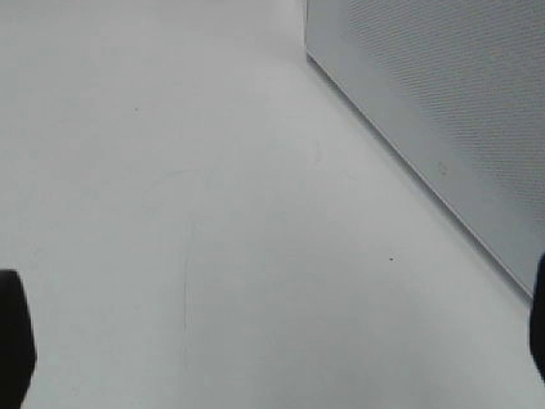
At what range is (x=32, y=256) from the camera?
40.7 centimetres

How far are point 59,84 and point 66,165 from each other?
9.5 cm

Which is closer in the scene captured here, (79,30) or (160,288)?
(160,288)

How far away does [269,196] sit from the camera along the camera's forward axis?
443 mm

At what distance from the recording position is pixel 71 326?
376mm

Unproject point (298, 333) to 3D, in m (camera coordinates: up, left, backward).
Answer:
(-0.075, -0.015, -0.375)

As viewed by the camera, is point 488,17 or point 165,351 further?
point 165,351

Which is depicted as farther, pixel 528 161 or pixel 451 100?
pixel 451 100

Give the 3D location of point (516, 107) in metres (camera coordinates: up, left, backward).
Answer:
(0.052, -0.130, -0.337)

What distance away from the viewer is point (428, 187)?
45.0 cm

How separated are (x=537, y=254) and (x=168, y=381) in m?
0.22

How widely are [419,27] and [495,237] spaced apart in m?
0.14

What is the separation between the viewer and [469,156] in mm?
389

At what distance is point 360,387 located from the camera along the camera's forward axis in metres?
0.35

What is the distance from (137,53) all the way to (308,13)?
15.2cm

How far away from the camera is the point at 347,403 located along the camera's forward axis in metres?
0.35

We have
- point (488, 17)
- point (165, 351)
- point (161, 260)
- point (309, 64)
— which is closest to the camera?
point (488, 17)

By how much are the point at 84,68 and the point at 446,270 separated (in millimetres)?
333

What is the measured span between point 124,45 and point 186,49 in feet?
0.18

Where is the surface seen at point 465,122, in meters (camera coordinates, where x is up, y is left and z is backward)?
(0.049, -0.116, -0.380)

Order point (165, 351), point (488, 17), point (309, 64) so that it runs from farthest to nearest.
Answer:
point (309, 64), point (165, 351), point (488, 17)

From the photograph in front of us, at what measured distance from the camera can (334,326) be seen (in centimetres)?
37.8

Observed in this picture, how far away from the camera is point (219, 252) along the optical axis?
412mm
